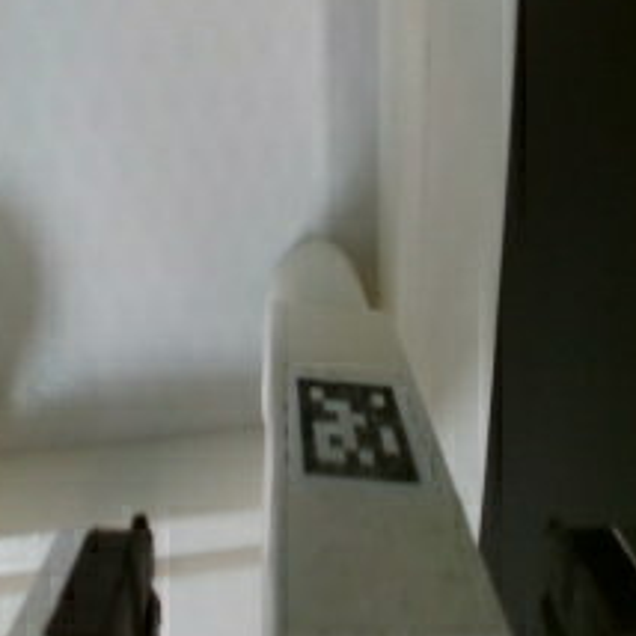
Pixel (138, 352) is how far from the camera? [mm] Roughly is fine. ~144 mm.
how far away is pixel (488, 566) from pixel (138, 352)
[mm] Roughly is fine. ~130 mm.
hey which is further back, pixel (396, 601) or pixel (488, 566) Pixel (488, 566).
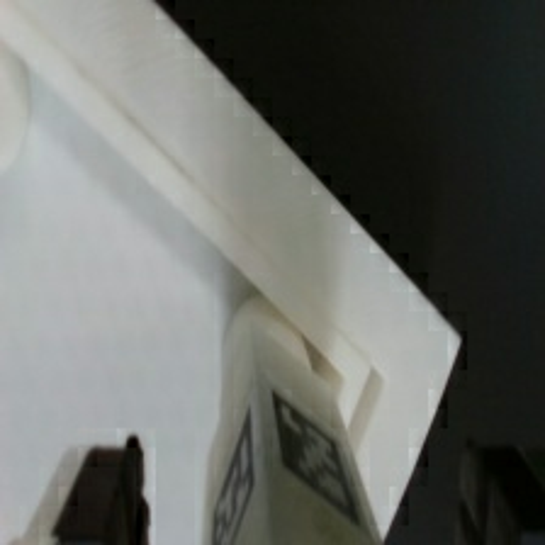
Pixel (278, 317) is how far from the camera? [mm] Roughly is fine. ~132 mm.
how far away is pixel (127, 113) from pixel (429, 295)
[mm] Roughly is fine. ~118 mm.
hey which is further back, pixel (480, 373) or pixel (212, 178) Pixel (480, 373).
